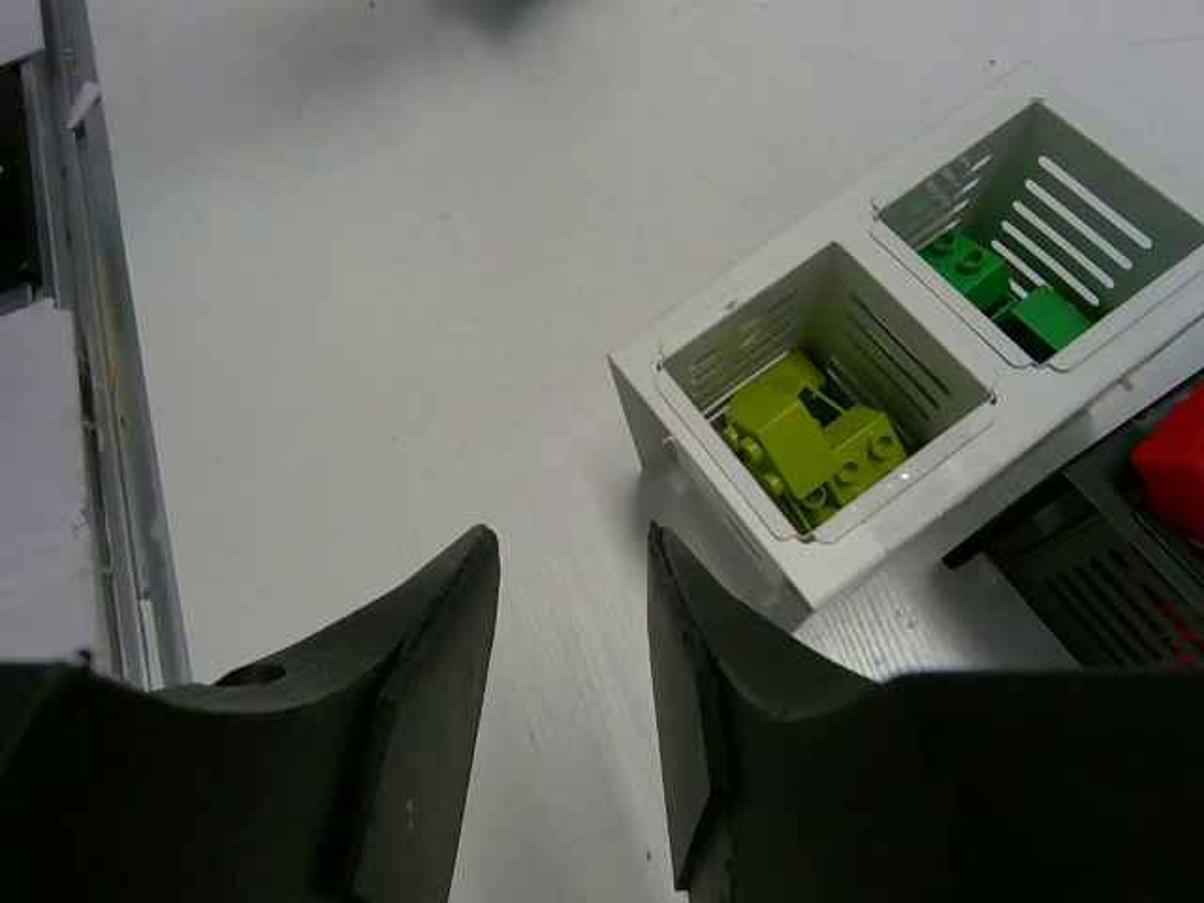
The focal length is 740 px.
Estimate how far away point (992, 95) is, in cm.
26.1
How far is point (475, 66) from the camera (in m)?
0.482
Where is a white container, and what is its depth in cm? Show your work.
Position in the image: (841, 290)
Edge pixels: (824, 206), (1016, 457)
Apparent span = √((1016 − 824)² + (457 − 206)²) = 316 px
Real span ≈ 10.5 cm
Distance from the camera = focal length × real span ÷ apparent span = 740 × 10.5 ÷ 316 = 24.6 cm
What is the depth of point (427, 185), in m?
0.454
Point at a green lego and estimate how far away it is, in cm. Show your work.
Position in the image: (975, 271)
Edge pixels: (939, 236), (1001, 296)
Apparent span = √((1001 − 939)² + (296 − 236)²) = 86 px
Real span ≈ 3.6 cm
Distance from the camera = focal length × real span ÷ apparent span = 740 × 3.6 ÷ 86 = 31.0 cm
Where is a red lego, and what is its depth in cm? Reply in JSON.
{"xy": [1169, 459], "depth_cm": 19.1}
